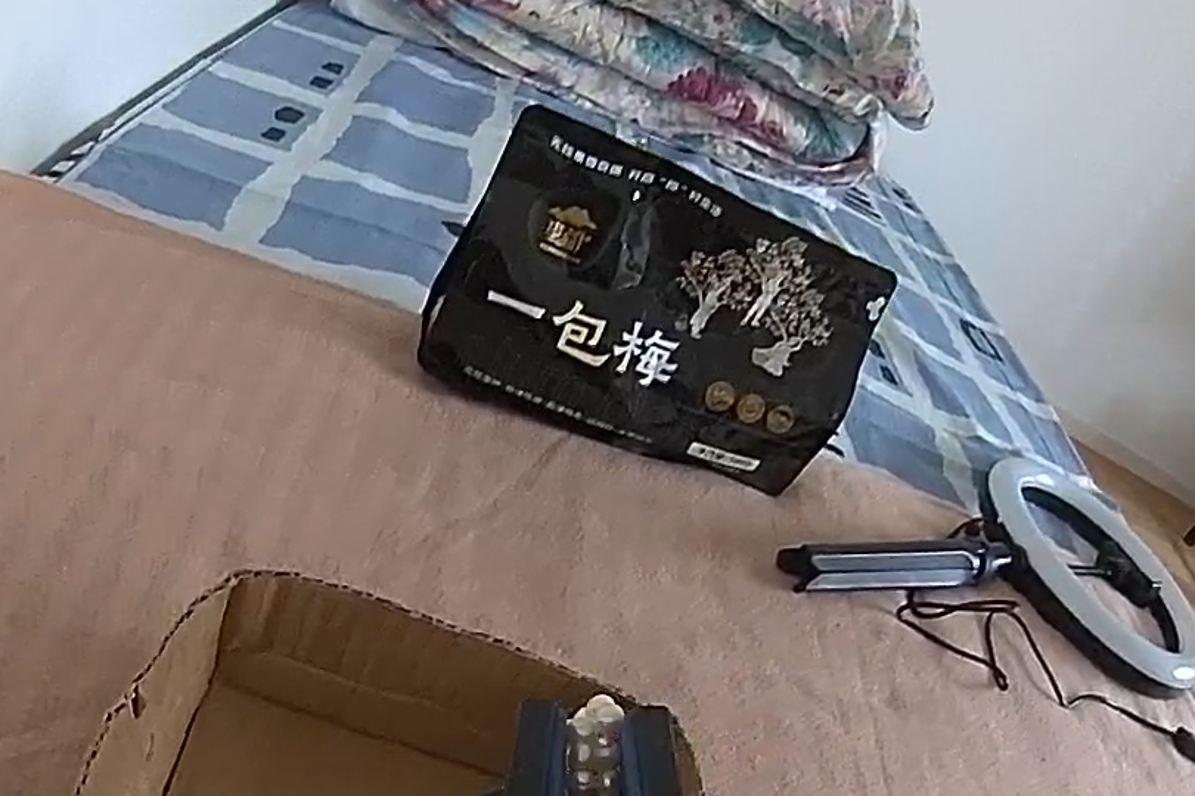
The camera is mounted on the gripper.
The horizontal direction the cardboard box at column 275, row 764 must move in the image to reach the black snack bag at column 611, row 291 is right.
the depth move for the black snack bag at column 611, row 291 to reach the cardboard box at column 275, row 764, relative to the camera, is closer
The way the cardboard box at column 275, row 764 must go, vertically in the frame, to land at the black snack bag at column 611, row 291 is up.
